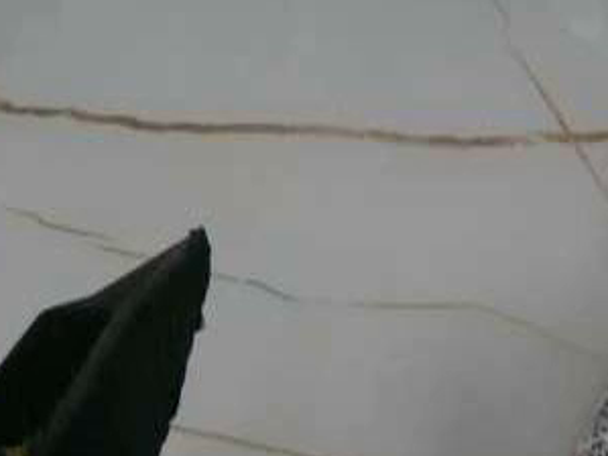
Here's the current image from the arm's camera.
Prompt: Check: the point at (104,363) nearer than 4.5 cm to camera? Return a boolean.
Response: False

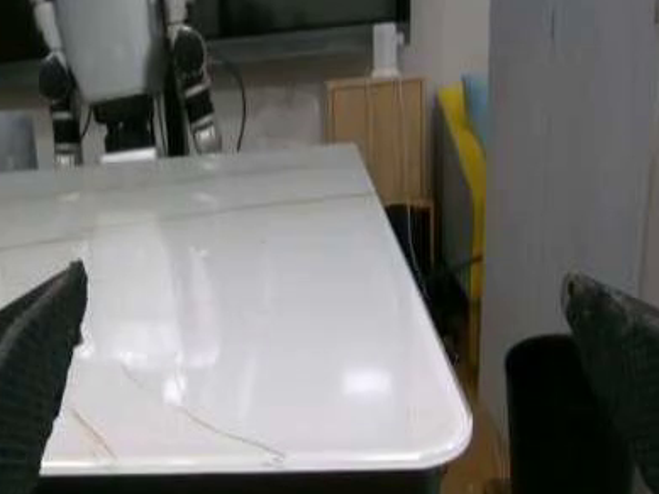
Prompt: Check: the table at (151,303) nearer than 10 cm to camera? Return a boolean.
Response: False

